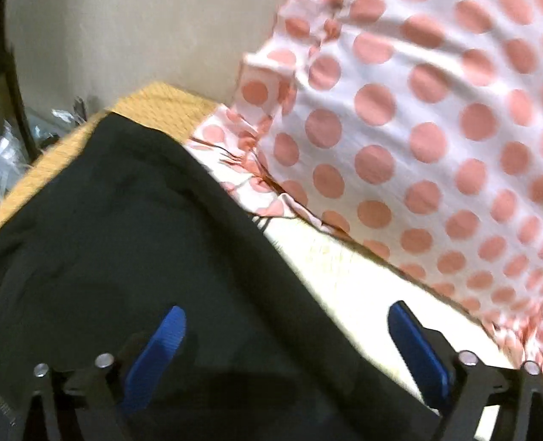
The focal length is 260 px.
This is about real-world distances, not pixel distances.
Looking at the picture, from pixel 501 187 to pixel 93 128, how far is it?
1.210 ft

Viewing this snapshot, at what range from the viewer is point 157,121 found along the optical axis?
25.9cm

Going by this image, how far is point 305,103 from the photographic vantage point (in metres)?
0.175

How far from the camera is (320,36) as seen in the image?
0.175 meters

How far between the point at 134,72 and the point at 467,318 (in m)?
0.593

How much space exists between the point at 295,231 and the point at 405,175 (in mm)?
103

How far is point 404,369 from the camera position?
0.570 ft

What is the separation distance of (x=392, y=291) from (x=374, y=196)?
94mm

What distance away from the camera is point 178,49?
298mm

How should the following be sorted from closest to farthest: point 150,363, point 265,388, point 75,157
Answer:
1. point 150,363
2. point 265,388
3. point 75,157

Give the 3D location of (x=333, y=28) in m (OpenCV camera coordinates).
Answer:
(0.044, -0.150, 0.158)

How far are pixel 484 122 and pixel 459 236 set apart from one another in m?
0.094

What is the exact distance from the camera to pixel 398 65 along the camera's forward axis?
13.5 cm

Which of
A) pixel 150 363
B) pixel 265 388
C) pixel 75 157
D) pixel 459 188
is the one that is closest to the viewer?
pixel 150 363

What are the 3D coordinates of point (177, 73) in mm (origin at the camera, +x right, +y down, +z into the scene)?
(-142, -219, 327)

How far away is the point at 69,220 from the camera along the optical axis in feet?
0.500

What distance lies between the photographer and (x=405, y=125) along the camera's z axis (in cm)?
15.0

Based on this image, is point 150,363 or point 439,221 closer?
point 150,363

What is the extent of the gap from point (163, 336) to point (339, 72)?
0.600 ft

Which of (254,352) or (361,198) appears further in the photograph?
(361,198)

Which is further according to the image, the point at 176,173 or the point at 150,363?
the point at 176,173

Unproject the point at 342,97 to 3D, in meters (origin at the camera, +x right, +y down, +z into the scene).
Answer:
(0.047, -0.084, 0.159)

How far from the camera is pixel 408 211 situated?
0.591 feet
